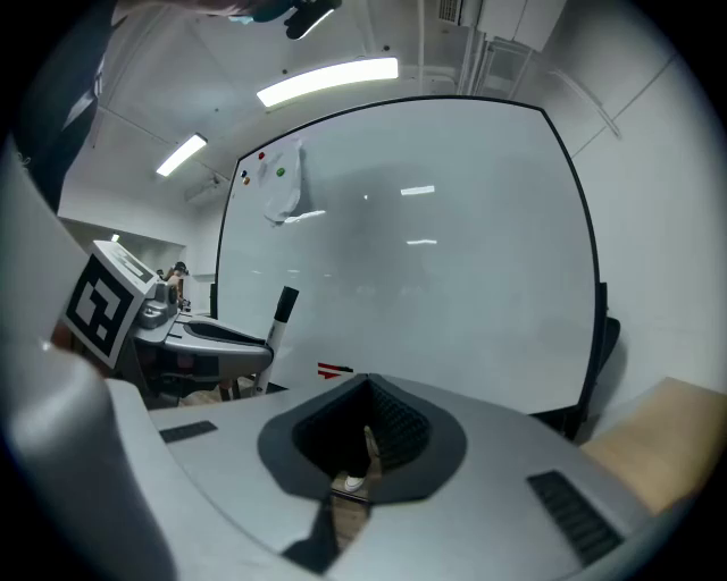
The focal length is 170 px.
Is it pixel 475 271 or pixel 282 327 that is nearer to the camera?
pixel 282 327

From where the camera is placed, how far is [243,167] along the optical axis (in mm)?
542

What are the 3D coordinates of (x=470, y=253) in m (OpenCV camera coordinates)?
(0.215, -0.077, 0.315)

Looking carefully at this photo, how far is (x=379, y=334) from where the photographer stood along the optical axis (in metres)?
0.367

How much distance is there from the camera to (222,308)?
1.767 feet

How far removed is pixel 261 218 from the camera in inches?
19.03

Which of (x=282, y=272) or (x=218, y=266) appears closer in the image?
(x=282, y=272)

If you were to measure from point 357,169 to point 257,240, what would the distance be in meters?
0.373

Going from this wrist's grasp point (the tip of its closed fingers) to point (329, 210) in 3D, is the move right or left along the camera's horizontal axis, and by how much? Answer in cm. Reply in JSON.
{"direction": "left", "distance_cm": 8.6}

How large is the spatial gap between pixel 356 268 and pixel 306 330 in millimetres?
207

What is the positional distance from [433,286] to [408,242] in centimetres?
10.8

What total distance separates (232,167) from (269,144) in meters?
2.931

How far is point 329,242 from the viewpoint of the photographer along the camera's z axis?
40.8 cm

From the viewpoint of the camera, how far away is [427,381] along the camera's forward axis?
33.2 centimetres

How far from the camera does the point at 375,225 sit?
0.375m

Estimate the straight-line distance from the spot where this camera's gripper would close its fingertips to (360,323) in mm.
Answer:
274

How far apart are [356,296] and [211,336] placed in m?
0.281

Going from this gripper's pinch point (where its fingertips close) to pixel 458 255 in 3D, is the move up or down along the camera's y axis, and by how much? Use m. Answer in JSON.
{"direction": "up", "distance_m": 0.125}

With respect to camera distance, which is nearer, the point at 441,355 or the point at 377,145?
the point at 441,355

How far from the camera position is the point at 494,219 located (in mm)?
299

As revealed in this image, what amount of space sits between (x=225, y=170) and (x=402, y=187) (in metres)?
3.613

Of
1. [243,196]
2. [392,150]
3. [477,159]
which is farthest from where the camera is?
[243,196]

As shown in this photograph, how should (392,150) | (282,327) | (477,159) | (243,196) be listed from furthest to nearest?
(243,196) → (392,150) → (477,159) → (282,327)

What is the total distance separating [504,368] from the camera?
28.5 cm

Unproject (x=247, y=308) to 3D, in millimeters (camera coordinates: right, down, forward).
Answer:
(-389, 56, 493)

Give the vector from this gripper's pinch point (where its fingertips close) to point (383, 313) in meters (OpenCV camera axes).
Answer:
(0.044, -0.003, 0.260)

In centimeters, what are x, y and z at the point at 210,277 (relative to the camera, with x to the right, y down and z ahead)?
(-326.5, -28.4, 286.1)
